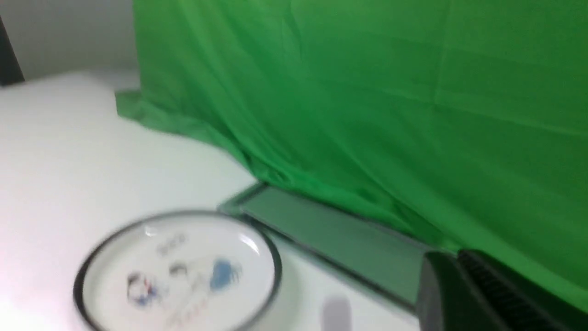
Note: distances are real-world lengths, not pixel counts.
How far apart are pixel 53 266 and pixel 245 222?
19.7 cm

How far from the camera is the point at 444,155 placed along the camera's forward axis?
0.442 metres

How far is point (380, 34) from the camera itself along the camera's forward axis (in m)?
0.432

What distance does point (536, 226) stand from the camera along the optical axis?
1.368 feet

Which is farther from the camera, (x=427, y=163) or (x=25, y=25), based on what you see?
(x=25, y=25)

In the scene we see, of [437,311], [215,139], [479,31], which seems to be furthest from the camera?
[215,139]

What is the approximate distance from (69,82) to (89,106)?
0.132 meters

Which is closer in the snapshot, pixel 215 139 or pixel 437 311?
pixel 437 311

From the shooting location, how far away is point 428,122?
0.438 meters

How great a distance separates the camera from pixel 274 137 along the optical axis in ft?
1.905

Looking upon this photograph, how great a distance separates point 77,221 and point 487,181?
17.86 inches

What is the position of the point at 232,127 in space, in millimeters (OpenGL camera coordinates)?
(-105, 68, -619)

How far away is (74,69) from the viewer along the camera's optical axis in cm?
104.0

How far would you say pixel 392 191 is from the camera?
493 millimetres

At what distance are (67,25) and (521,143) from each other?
3.306 ft

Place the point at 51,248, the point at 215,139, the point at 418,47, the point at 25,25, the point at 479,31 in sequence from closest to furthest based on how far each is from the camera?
the point at 479,31, the point at 418,47, the point at 51,248, the point at 215,139, the point at 25,25

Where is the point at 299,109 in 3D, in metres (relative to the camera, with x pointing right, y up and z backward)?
(-0.004, 0.082, -0.533)

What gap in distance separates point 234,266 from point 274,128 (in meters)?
0.215

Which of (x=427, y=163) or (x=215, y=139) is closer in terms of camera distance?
(x=427, y=163)

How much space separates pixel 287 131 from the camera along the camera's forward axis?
0.560 meters

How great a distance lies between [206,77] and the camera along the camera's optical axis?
620mm

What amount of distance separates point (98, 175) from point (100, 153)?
61mm

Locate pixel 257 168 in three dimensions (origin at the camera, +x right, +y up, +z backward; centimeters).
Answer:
(-6.4, 0.6, -58.8)
